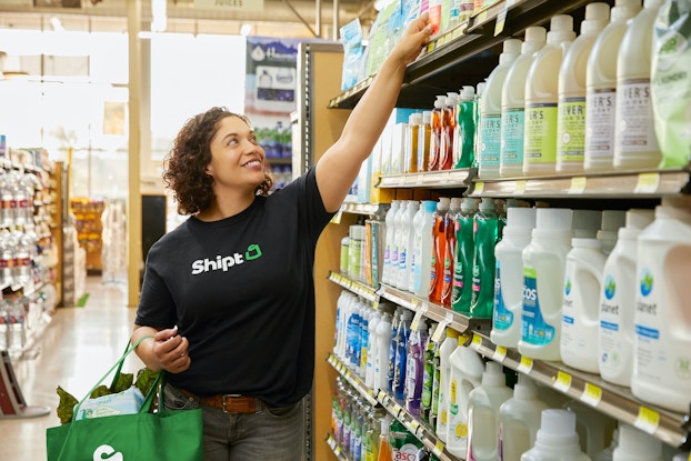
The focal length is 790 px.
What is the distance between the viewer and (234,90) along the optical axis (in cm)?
1689

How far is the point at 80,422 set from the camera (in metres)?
2.41

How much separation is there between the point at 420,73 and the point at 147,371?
156 centimetres

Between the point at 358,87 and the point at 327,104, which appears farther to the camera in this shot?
the point at 327,104

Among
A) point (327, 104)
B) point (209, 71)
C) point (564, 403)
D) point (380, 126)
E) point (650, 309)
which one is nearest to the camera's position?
point (650, 309)

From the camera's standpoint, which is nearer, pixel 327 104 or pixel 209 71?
pixel 327 104

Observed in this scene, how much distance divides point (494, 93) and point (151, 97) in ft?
54.9

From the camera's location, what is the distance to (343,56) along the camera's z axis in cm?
465

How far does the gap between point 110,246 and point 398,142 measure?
47.6 feet

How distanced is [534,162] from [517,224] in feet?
0.67

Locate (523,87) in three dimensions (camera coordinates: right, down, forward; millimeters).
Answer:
(454, -365, 2014)

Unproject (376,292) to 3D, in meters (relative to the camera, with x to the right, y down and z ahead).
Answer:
(0.13, 0.27, 3.44)

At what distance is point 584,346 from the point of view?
1.73 metres

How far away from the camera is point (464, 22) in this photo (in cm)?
230

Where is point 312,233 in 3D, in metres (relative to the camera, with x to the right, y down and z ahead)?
(-0.12, 0.01, 2.80)

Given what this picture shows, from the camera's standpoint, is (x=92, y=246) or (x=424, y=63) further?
(x=92, y=246)

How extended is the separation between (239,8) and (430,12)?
626cm

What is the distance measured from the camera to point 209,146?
9.27 feet

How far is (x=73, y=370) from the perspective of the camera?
8.05 m

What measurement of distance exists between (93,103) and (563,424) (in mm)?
17979

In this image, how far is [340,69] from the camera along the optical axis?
15.4 feet

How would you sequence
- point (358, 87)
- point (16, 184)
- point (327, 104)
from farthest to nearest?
point (16, 184)
point (327, 104)
point (358, 87)

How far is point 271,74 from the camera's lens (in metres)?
7.79
